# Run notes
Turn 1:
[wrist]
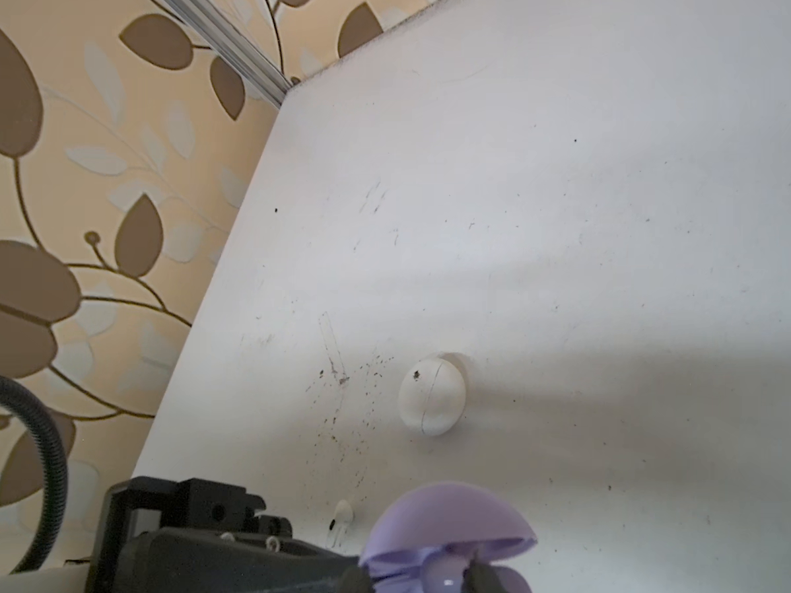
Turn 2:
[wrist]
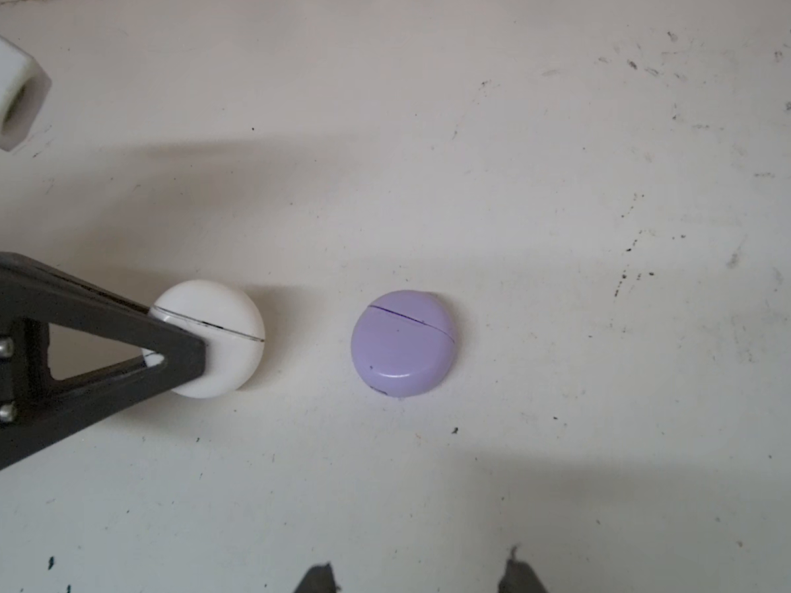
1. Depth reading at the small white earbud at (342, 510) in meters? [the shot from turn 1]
0.314m
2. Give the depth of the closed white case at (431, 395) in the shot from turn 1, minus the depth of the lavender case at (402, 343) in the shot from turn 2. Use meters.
0.089m
